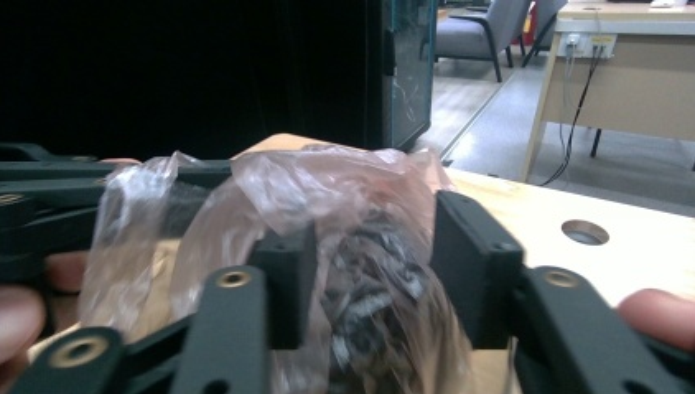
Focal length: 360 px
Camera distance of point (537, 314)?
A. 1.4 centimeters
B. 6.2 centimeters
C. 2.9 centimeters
B
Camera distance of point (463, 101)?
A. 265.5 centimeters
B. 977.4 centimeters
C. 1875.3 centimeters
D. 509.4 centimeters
A
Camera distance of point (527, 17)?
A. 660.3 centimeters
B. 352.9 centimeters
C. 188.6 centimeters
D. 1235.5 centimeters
B
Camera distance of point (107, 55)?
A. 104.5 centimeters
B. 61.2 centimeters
A
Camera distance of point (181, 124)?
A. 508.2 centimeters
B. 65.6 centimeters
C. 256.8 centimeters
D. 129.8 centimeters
D
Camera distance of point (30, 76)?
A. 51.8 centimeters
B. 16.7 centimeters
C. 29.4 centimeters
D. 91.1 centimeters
D
